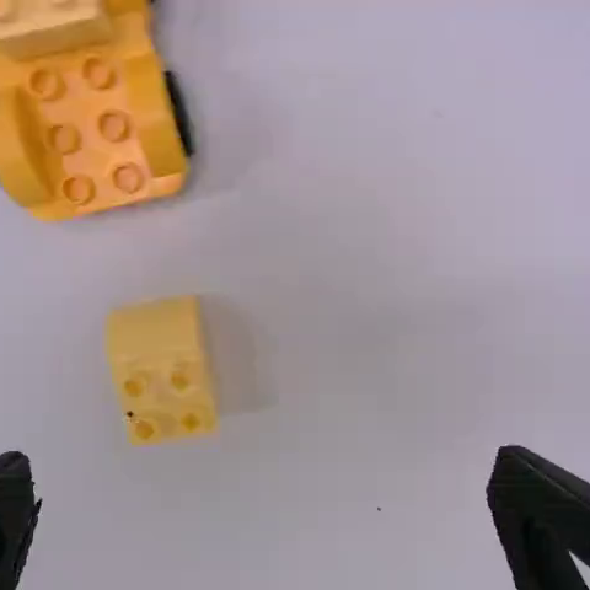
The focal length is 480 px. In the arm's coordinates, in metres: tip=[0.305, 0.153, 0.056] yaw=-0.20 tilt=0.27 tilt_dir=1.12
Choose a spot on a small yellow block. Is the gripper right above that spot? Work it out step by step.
Small yellow block: at (164, 370)
Going straight down, the gripper lands at: (247, 344)
Offset right in the picture ≈ -0.028 m
Offset up in the picture ≈ -0.001 m
Picture right, in the arm's axes = (cos(yaw), sin(yaw)) = (cos(-0.20), sin(-0.20)) = (0.980, -0.199)
Picture up, in the arm's axes = (-sin(yaw), cos(yaw)) = (0.199, 0.980)
Move = offset right · picture right + offset up · picture up = -0.028 · (0.980, -0.199) + (-0.001) · (0.199, 0.980) = (-0.028, 0.005) m
Goal = tip + move = (0.305, 0.153) + (-0.028, 0.005) = (0.277, 0.158) m
Length of the move = √((-0.028)² + 0.005²) = 0.028 m
Lined up (within 0.02 m)? 0.028 ≥ 0.02, so no
